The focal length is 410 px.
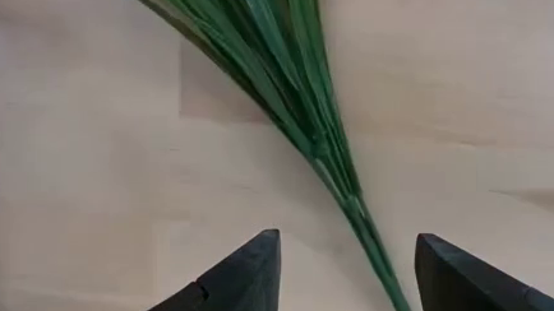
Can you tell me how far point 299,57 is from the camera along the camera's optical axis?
15.1cm

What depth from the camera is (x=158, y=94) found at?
17.0 cm

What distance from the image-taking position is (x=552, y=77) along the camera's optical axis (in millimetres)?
135

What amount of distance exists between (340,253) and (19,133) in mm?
146

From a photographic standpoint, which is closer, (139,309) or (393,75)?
(393,75)

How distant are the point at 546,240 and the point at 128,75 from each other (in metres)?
0.174

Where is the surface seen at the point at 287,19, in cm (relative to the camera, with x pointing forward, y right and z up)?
(15.1, 0.4, 4.8)

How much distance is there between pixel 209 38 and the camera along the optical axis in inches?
6.30

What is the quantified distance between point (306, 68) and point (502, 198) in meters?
0.087

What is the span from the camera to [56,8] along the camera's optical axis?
0.565 ft

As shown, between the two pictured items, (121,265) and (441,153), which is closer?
(441,153)

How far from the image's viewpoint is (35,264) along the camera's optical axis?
0.202 m

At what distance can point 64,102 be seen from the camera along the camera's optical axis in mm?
180

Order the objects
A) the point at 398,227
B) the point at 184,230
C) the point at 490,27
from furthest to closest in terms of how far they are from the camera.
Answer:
the point at 184,230, the point at 398,227, the point at 490,27

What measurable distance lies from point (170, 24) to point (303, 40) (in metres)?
0.052

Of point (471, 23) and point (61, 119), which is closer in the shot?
point (471, 23)

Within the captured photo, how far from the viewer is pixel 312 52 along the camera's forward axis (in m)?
0.151

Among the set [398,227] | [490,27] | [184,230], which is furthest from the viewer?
[184,230]

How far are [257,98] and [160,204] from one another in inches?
2.48

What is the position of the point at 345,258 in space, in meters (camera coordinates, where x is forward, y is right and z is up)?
(0.165, 0.028, -0.042)

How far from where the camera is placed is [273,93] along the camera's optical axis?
15.7cm

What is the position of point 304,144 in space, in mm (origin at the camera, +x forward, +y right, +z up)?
(159, 11, 4)

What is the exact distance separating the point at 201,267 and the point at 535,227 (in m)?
0.137
